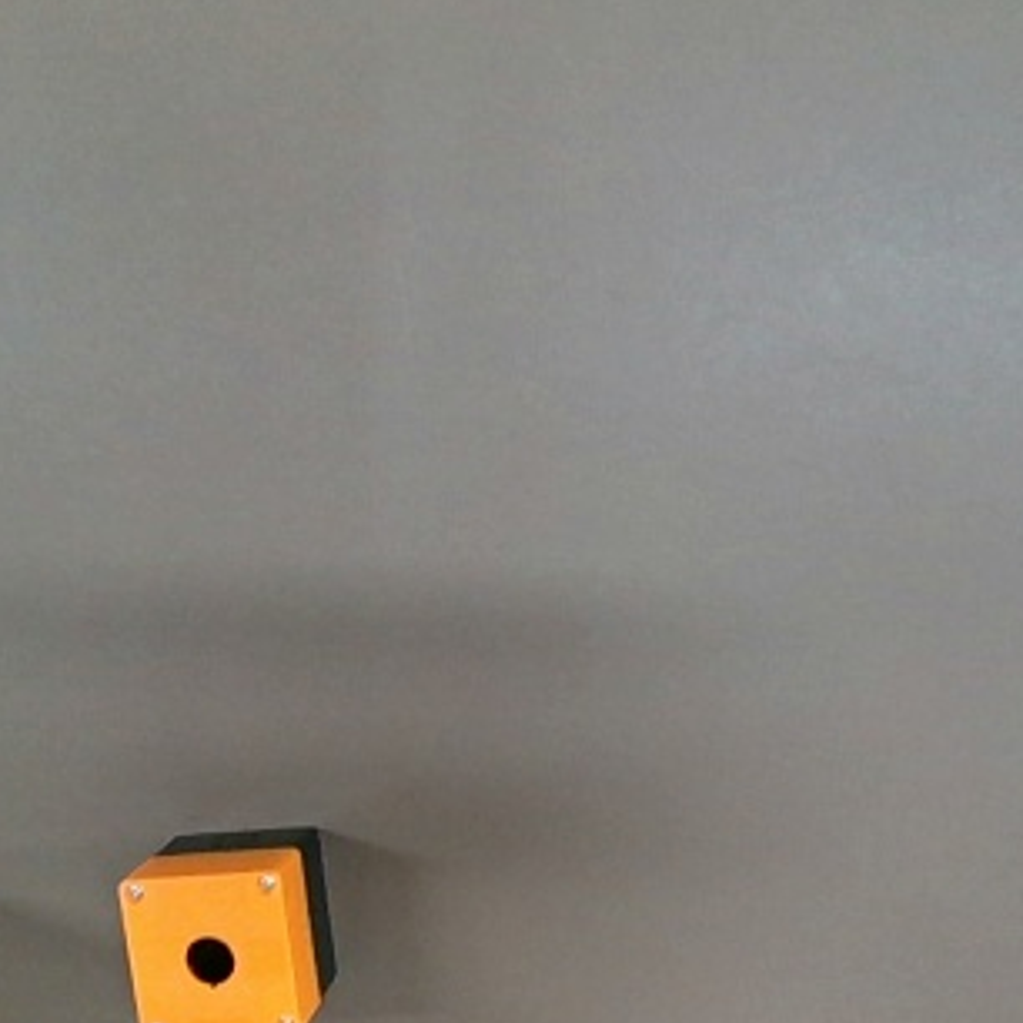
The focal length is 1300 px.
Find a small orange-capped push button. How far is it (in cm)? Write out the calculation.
Pixel: (222, 914)
Opposite edges: (127, 949), (330, 929)
Size in the image = √((330 − 127)² + (949 − 929)²) = 204 px
Actual size ≈ 8.8 cm
Distance = focal length × actual size ÷ size in the image = 1300 × 8.8 ÷ 204 = 56.1 cm
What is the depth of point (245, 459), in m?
0.583
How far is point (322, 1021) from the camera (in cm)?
62.5
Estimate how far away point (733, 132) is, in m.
0.553
